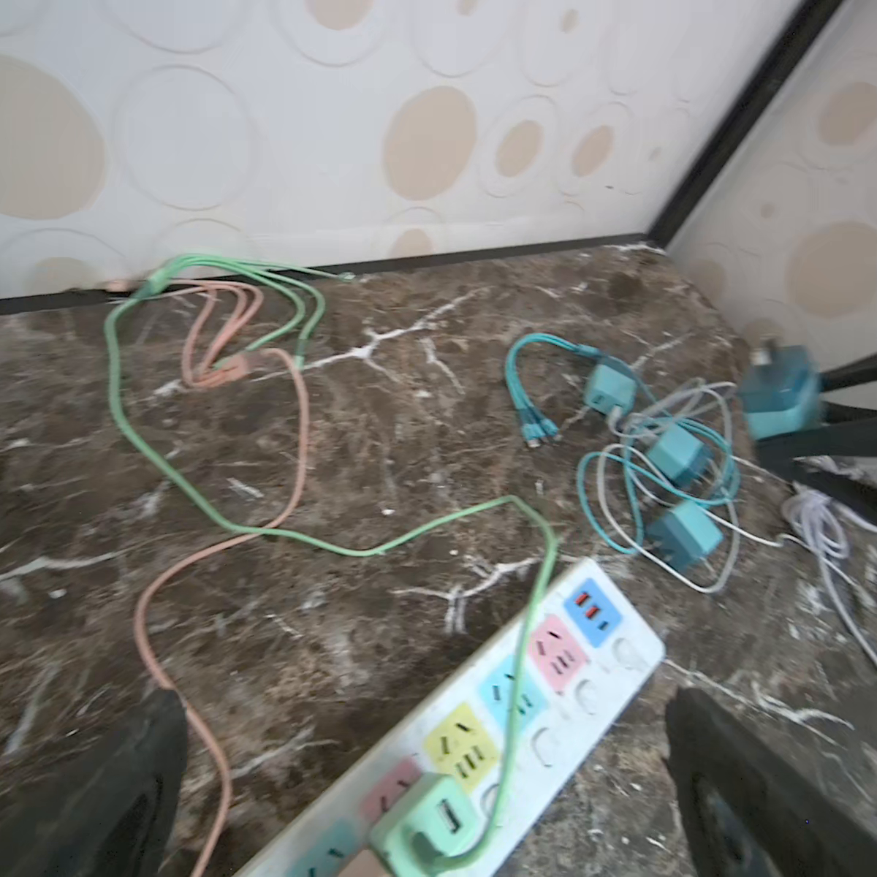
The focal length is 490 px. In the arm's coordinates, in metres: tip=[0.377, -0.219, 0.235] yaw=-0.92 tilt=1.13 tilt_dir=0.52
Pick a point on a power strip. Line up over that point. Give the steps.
Power strip: pixel (595, 650)
Going straight down, the gripper lands at: (327, 787)
Gap right in the image: about 0.166 m
Gap up in the image: about 0.072 m
Image right, in the arm's axes = (cos(yaw), sin(yaw)) = (cos(-0.92), sin(-0.92)) = (0.606, -0.796)
Image up, in the arm's axes = (-sin(yaw), cos(yaw)) = (0.796, 0.606)
Move = gap right * image right + gap up * image up = 0.166 * (0.606, -0.796) + 0.072 * (0.796, 0.606) = (0.158, -0.089) m
Target = tip + move = (0.377, -0.219) + (0.158, -0.089) = (0.535, -0.308) m
Distance to move = sqrt(0.158^2 + (-0.089)^2) = 0.181 m
Lined up before moving (within 0.02 m)? 0.181 >= 0.02, so no
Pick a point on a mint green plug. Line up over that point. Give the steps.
Mint green plug: pixel (430, 826)
Going straight down, the gripper lands at: (327, 787)
Gap right in the image: about 0.041 m
Gap up in the image: about -0.015 m
Image right, in the arm's axes = (cos(yaw), sin(yaw)) = (cos(-0.92), sin(-0.92)) = (0.606, -0.796)
Image up, in the arm's axes = (-sin(yaw), cos(yaw)) = (0.796, 0.606)
Move = gap right * image right + gap up * image up = 0.041 * (0.606, -0.796) + (-0.015) * (0.796, 0.606) = (0.013, -0.042) m
Target = tip + move = (0.377, -0.219) + (0.013, -0.042) = (0.390, -0.261) m
Distance to move = sqrt(0.013^2 + (-0.042)^2) = 0.044 m
Lined up before moving (within 0.02 m)? 0.044 >= 0.02, so no
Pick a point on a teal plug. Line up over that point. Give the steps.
Teal plug: pixel (683, 534)
Going straight down, the gripper lands at: (327, 787)
Gap right in the image: about 0.270 m
Gap up in the image: about 0.164 m
Image right, in the arm's axes = (cos(yaw), sin(yaw)) = (cos(-0.92), sin(-0.92)) = (0.606, -0.796)
Image up, in the arm's axes = (-sin(yaw), cos(yaw)) = (0.796, 0.606)
Move = gap right * image right + gap up * image up = 0.270 * (0.606, -0.796) + 0.164 * (0.796, 0.606) = (0.294, -0.116) m
Target = tip + move = (0.377, -0.219) + (0.294, -0.116) = (0.671, -0.335) m
Distance to move = sqrt(0.294^2 + (-0.116)^2) = 0.316 m
Lined up before moving (within 0.02 m)? 0.316 >= 0.02, so no
